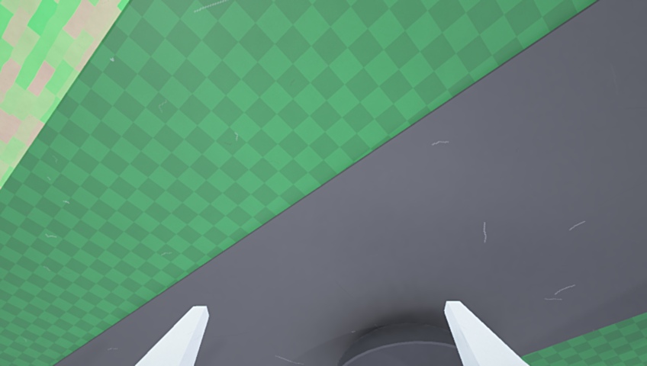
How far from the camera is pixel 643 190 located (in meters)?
0.224

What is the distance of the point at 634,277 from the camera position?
26.7 cm

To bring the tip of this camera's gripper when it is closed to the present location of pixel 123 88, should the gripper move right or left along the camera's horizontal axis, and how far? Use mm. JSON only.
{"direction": "left", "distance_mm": 121}

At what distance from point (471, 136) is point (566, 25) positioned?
0.072 m

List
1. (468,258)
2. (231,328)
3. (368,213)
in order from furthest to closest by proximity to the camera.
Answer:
(231,328), (468,258), (368,213)

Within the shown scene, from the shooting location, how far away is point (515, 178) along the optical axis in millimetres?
221

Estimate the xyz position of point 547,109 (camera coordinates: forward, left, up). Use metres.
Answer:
(0.196, -0.134, 0.044)

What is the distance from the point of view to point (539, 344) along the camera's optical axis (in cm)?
31.6

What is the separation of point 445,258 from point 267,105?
179mm

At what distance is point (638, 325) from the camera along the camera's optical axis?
302 mm

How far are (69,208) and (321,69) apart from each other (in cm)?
21.3

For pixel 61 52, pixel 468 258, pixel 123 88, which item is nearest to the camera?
pixel 123 88

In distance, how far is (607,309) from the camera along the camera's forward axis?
0.288 metres

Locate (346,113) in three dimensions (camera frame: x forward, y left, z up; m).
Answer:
(0.202, -0.014, 0.043)

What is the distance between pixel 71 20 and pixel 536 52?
0.915 metres

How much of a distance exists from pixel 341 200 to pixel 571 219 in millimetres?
168

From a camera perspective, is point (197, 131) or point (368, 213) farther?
point (368, 213)

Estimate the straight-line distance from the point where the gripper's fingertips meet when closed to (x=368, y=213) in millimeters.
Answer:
113

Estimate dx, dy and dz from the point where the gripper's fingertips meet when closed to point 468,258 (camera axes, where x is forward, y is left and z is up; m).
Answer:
(0.125, -0.114, -0.008)

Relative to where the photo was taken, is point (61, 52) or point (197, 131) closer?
point (197, 131)

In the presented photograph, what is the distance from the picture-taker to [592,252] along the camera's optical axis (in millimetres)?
254

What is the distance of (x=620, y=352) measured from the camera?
32.4cm

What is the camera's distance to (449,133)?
205 millimetres

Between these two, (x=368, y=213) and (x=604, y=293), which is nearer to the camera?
(x=368, y=213)

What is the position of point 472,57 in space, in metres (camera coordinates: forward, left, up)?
(0.184, -0.084, 0.070)

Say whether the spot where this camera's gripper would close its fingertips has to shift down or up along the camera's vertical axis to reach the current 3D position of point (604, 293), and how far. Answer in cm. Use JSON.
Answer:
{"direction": "down", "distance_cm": 4.2}

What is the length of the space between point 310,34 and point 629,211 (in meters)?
0.253
